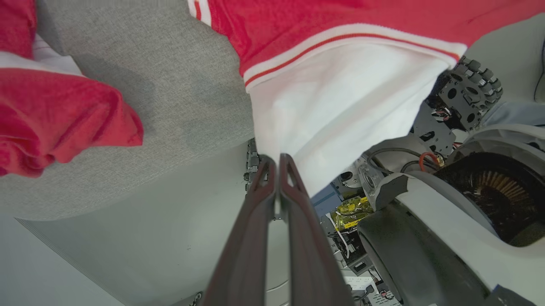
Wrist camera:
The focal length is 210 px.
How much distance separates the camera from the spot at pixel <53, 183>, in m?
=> 0.21
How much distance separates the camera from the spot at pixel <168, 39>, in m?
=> 0.17
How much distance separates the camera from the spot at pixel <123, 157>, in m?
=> 0.21
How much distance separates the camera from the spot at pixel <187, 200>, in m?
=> 0.75
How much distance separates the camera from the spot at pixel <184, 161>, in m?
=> 0.24
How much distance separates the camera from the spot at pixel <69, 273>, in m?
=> 0.65
